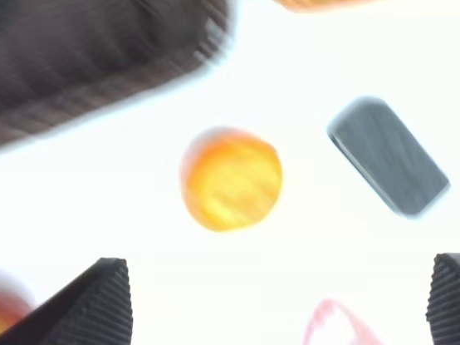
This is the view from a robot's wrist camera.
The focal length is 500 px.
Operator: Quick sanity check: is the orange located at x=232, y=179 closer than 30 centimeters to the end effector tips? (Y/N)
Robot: Y.
